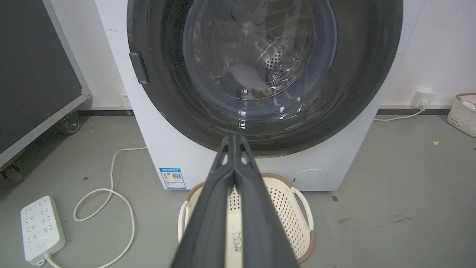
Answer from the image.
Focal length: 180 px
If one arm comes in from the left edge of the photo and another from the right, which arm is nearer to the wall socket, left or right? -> right
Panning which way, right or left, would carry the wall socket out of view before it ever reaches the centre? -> left
